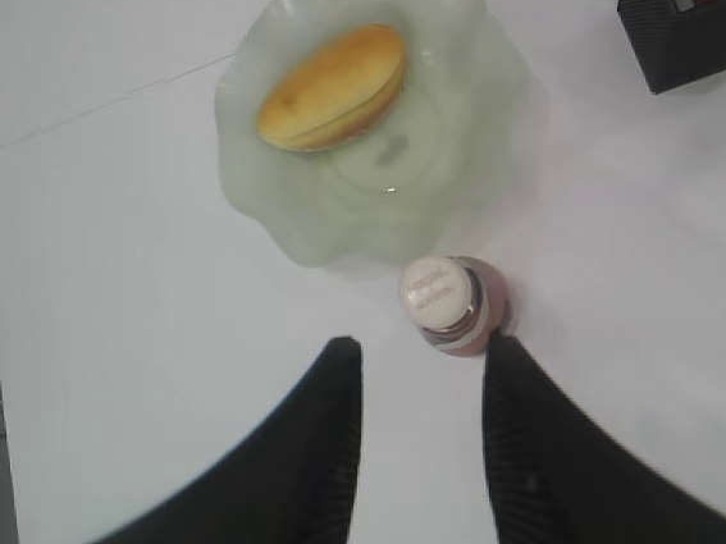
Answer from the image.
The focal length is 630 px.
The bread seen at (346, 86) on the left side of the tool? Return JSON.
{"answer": true}
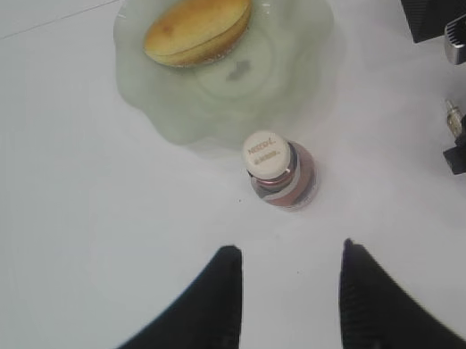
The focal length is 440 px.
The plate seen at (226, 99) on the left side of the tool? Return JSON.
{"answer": true}
